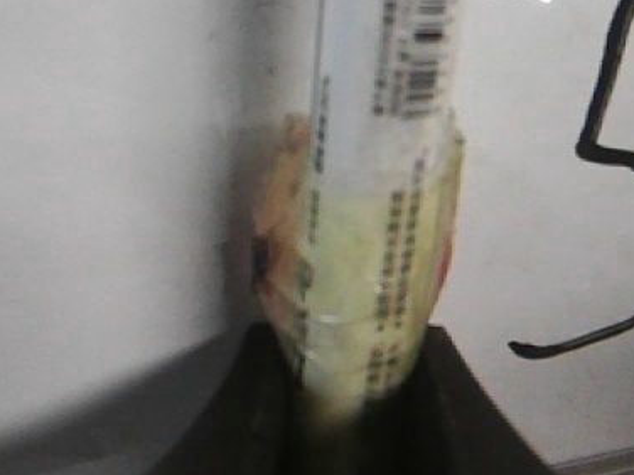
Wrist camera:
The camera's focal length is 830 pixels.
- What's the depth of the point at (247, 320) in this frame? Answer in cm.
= 12.8
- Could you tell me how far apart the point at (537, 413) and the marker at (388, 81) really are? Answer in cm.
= 9.9
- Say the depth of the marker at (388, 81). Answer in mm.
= 93
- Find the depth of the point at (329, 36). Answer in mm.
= 95
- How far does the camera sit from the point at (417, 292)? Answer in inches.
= 4.2
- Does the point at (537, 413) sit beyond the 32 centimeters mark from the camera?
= Nope.
